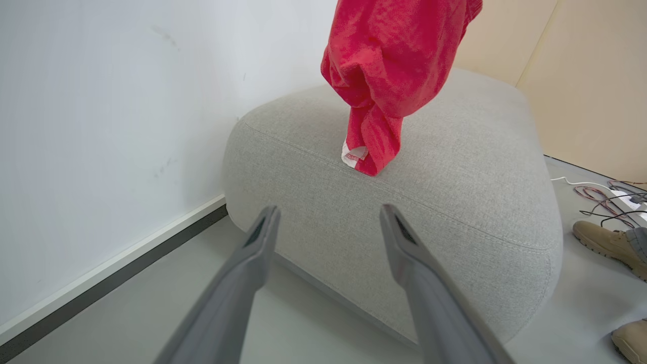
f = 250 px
Q1. Depth reading at the spot at (509,236) in inches?
A1. 11.2

Q2. the spot at (344,216) further from lens than the spot at (274,106)
True or false?
A2. False.

Q3. Camera distance of the spot at (57,133) in inches?
A3. 12.6

